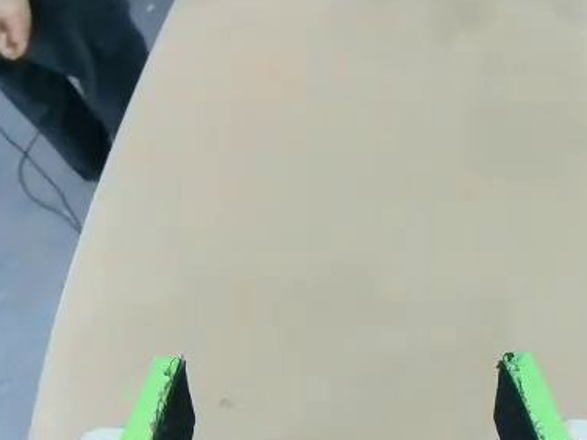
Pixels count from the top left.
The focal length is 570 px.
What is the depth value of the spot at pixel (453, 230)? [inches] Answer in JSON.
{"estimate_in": 21.1}
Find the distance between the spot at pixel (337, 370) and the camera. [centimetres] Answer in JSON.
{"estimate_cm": 49.1}
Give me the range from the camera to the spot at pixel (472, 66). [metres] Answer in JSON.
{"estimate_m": 0.608}
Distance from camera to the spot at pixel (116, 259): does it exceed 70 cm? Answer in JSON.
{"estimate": false}
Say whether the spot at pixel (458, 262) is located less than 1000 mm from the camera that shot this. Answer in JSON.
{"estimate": true}
